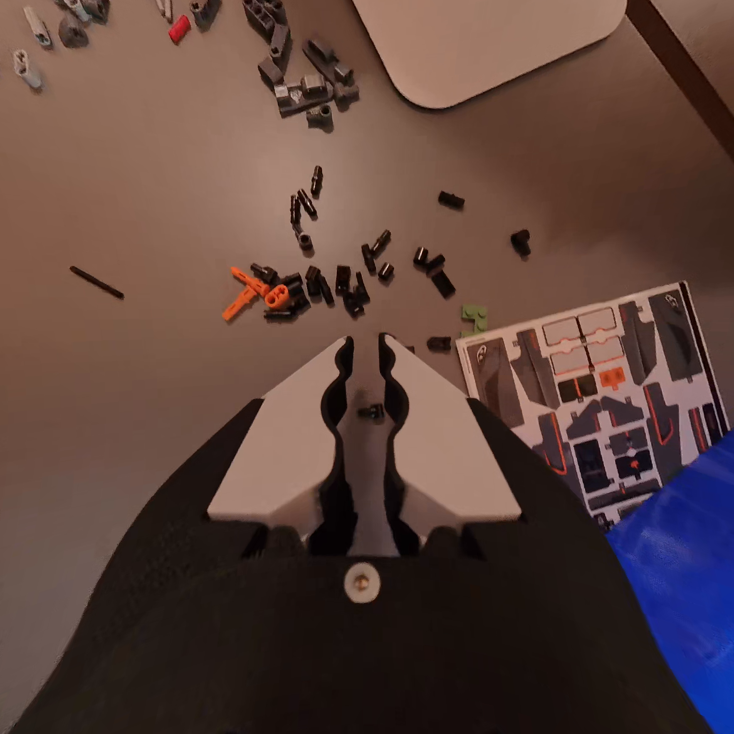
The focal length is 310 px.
how far away is the spot at pixel [496, 15] from the camera in this shot
Answer:
about 200mm
how far away is the spot at pixel [354, 471] from the camera in this shot
Answer:
about 188mm
how far away is the spot at pixel [370, 372] from the camera in this shot
Answer:
about 191mm
how far away is the spot at pixel [258, 79] from the camera in this shot
Answer:
about 194mm
how far away is the spot at pixel [508, 123] from the camera in this shot
Answer:
about 201mm
how far away is the spot at pixel [429, 565] from the camera in this shot
Answer:
about 52mm
